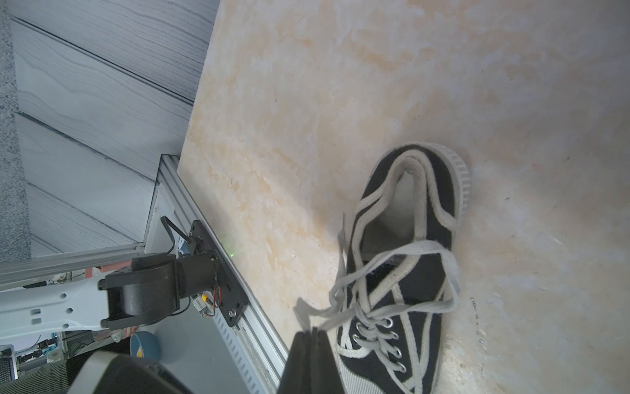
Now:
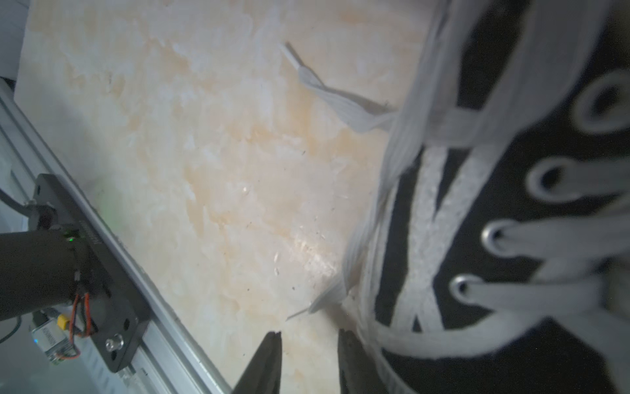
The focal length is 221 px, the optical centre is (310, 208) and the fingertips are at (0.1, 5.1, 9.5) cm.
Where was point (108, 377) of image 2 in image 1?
[226, 328]
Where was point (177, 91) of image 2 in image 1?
[264, 199]
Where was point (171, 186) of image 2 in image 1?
[260, 243]
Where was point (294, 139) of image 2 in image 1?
[315, 238]
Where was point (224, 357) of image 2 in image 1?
[281, 328]
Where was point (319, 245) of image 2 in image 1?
[324, 286]
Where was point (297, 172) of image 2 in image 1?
[316, 253]
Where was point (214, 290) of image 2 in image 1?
[278, 296]
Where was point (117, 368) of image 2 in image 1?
[231, 325]
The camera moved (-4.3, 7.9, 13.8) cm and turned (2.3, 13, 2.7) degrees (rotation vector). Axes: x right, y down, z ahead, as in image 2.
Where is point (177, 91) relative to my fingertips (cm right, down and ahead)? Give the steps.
In image 1: (264, 199)
Lens distortion: small
Corrected for the turn = (264, 199) rotated by (-2.3, -13, -2.7) degrees = (208, 211)
Shift in y = 211 − 91 = 120 px
Pixels from centre = 211 − 208 = 3 px
Depth = (focal length × move down − pixels from centre × move ahead) ÷ shift = (221 × 7.9 − 3 × 13.8) ÷ 120 = (1745.9 − 41.4) ÷ 120 = 1704.5 ÷ 120 = 14.2 cm
Right of the camera ≈ -8.6 cm
Down from the camera ≈ -7.1 cm
Offset = (right, down, depth) − fingertips = (-8.6, -7.1, 14.2) − (0.1, 5.1, 9.5) = (-8.7, -12.2, 4.7) cm
Between the fingers? no
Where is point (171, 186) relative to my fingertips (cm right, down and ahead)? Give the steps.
In image 1: (260, 243)
Lens distortion: small, but non-square pixels can throw off triangulation
Depth by eye ≈ 15.7 cm
Right of the camera = (x − centre x) × depth ÷ focal length = (171 − 310) × 15.7 ÷ 221 = -9.9 cm
Down from the camera = (y − centre y) × depth ÷ focal length = (186 − 208) × 15.7 ÷ 221 = -1.6 cm
Offset = (right, down, depth) − fingertips = (-9.9, -1.6, 15.7) − (0.1, 5.1, 9.5) = (-10.0, -6.7, 6.2) cm
Between the fingers? no
